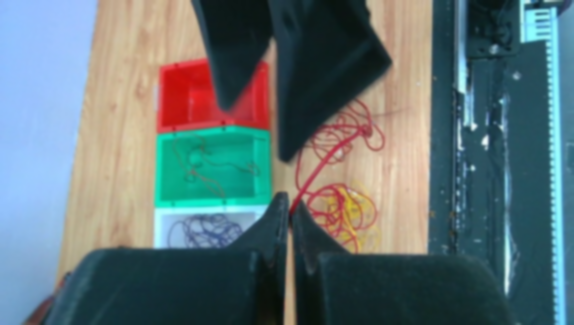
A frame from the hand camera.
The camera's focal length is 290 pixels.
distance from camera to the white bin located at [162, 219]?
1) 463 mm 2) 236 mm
1)
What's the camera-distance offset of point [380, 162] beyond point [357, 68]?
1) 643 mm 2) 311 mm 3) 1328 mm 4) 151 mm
2)
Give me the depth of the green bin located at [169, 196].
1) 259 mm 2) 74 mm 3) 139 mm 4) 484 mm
4)
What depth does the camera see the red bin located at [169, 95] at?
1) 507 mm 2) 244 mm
1)
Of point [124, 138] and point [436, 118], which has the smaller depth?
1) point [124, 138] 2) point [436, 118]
2)
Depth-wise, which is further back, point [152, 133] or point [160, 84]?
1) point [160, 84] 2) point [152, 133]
2)
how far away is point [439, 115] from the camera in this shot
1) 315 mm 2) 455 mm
2)
